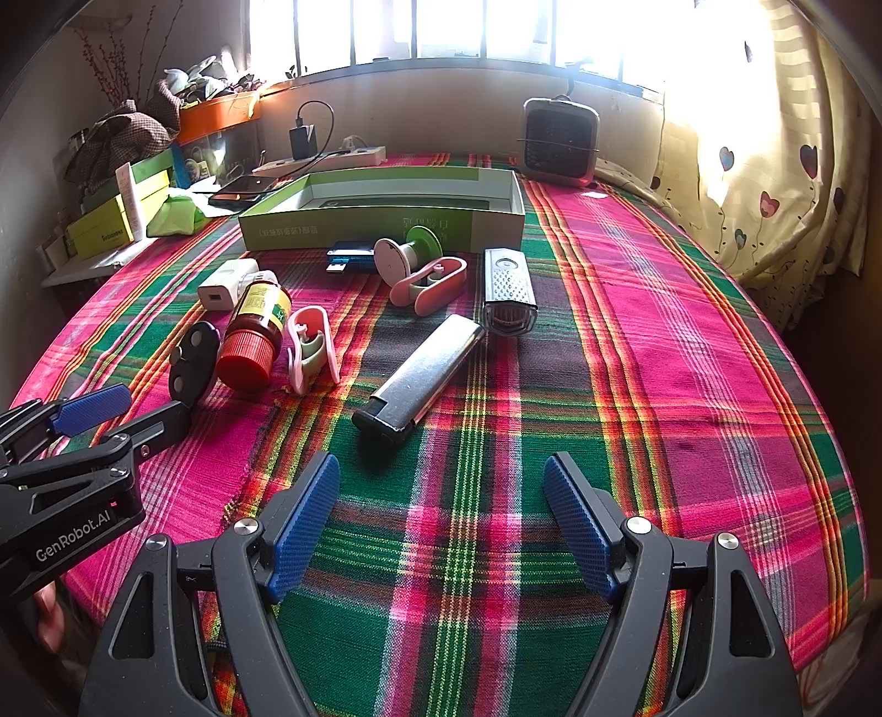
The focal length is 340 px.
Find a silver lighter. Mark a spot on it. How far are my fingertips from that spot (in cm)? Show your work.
Where the fingertips would meet: pixel (441, 463), depth ≈ 12.9 cm
Silver lighter: pixel (419, 375), depth ≈ 14.3 cm
Ahead = object depth − fingertip depth = 14.3 − 12.9 = 1.4 cm
Right of the fingertips ≈ -0.9 cm
Down from the fingertips ≈ -3.4 cm
Total distance = √(ahead² + right² + down²) = √(1.4² + (-0.9)² + (-3.4)²) = 3.8 cm
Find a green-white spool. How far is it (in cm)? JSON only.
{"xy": [408, 251], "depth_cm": 19.8}
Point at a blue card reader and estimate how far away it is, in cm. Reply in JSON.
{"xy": [348, 257], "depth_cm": 21.5}
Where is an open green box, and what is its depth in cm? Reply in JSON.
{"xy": [386, 221], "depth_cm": 23.1}
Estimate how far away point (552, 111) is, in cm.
35.1
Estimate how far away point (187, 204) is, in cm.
30.2
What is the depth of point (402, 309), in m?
0.19
